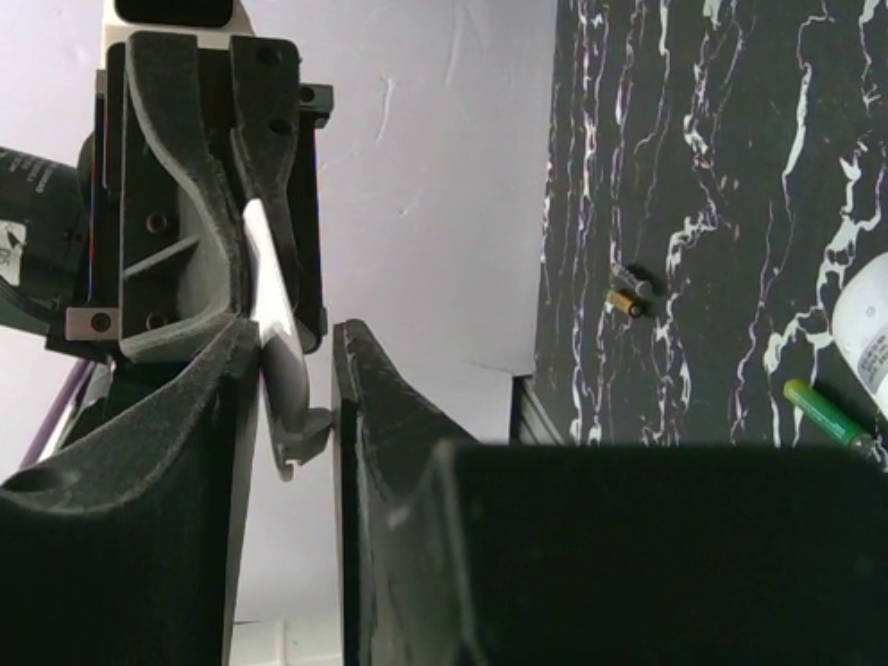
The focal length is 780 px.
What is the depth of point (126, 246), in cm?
22.6
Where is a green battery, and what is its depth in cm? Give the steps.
Pixel: (802, 396)
Edge pixels: (786, 382), (867, 450)
Apparent size = √((867 - 786)² + (450 - 382)²) = 106 px
Physical size ≈ 4.1 cm
Distance from the camera = focal length × physical size / apparent size = 780 × 4.1 / 106 = 30.2 cm
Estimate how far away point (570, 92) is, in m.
0.628
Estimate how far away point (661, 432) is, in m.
0.471
